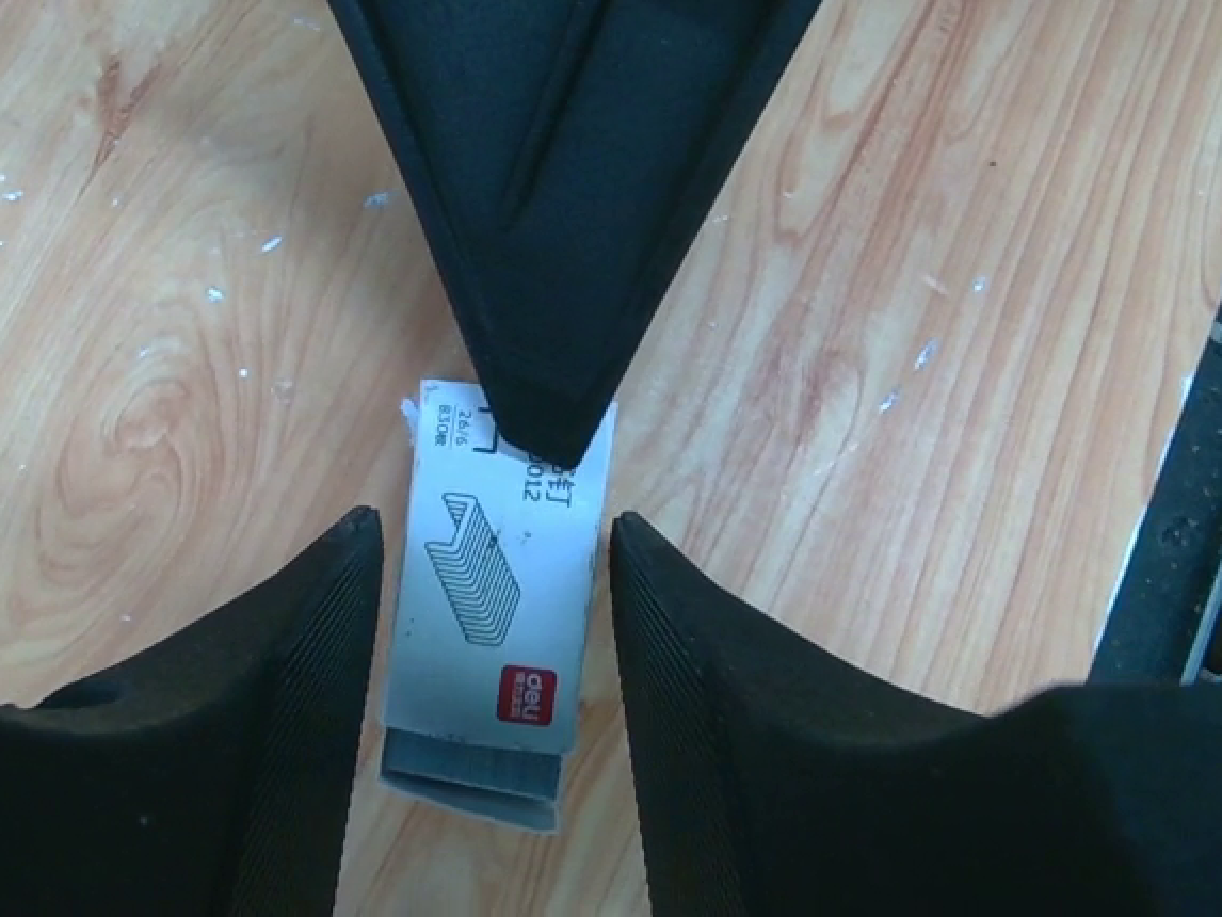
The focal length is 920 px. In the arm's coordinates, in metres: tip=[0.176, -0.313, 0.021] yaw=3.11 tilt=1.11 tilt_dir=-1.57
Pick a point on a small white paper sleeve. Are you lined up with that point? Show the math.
Small white paper sleeve: at (500, 598)
Spot straight below the gripper: (493, 528)
Error right in the picture ≈ 0.001 m
Error up in the picture ≈ -0.012 m
Picture right, in the arm's axes = (cos(yaw), sin(yaw)) = (cos(3.11), sin(3.11)) = (-1.000, 0.032)
Picture up, in the arm's axes = (-sin(yaw), cos(yaw)) = (-0.032, -1.000)
Move = error right * picture right + error up * picture up = 0.001 * (-1.000, 0.032) + (-0.012) * (-0.032, -1.000) = (-0.001, 0.012) m
Goal = tip + move = (0.176, -0.313) + (-0.001, 0.012) = (0.175, -0.301) m
Distance to move = sqrt((-0.001)^2 + 0.012^2) = 0.012 m
Lined up (within 0.02 m)? 0.012 < 0.02, so yes
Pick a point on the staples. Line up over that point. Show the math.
Staples: at (485, 783)
Spot straight below the gripper: (493, 528)
Error right in the picture ≈ -0.001 m
Error up in the picture ≈ -0.038 m
Picture right, in the arm's axes = (cos(yaw), sin(yaw)) = (cos(3.11), sin(3.11)) = (-1.000, 0.032)
Picture up, in the arm's axes = (-sin(yaw), cos(yaw)) = (-0.032, -1.000)
Move = error right * picture right + error up * picture up = -0.001 * (-1.000, 0.032) + (-0.038) * (-0.032, -1.000) = (0.002, 0.038) m
Goal = tip + move = (0.176, -0.313) + (0.002, 0.038) = (0.178, -0.275) m
Distance to move = sqrt(0.002^2 + 0.038^2) = 0.038 m
Lined up already (within 0.02 m)? 0.038 >= 0.02, so no
